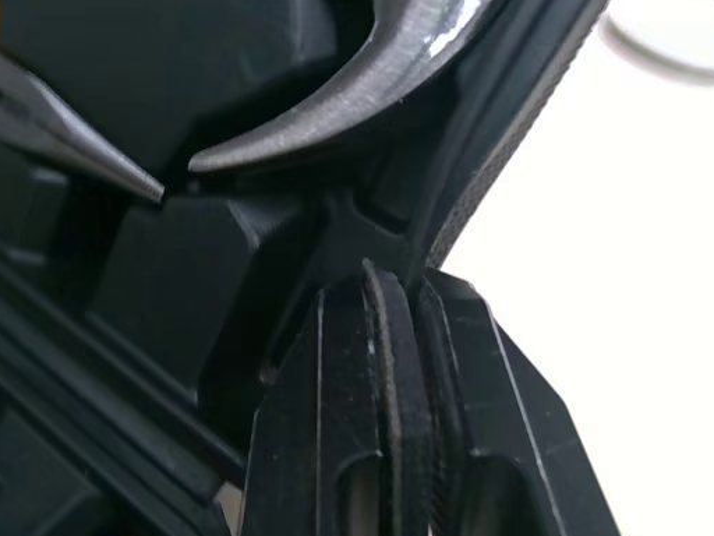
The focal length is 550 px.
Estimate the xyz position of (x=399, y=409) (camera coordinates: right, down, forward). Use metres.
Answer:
(0.005, 0.016, 0.061)

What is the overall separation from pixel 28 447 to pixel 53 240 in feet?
0.148

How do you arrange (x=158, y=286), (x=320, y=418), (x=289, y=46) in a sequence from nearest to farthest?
(x=320, y=418) → (x=289, y=46) → (x=158, y=286)

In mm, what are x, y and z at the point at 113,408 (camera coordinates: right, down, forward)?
(-52, 30, 115)

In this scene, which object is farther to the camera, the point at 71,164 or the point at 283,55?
the point at 71,164

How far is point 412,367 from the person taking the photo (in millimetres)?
65

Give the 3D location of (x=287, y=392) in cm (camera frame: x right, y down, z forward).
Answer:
(-0.8, 1.5, 6.4)

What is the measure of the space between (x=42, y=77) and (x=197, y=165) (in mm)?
42

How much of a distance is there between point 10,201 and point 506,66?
0.107 m

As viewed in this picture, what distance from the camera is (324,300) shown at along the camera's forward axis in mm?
77

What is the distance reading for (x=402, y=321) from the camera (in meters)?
0.070

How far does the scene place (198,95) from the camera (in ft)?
0.319

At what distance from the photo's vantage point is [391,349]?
6.7cm

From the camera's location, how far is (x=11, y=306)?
0.126m

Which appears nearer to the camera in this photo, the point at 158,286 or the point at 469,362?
the point at 469,362

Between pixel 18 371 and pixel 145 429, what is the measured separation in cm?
3.3

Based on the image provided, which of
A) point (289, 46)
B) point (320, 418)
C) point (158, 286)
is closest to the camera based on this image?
point (320, 418)

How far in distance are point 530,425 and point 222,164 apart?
6.5 cm

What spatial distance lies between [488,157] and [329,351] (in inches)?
1.55

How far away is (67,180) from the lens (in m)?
0.116

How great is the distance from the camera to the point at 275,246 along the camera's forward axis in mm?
102

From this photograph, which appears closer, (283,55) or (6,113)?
(283,55)

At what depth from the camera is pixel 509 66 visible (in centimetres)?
8.3
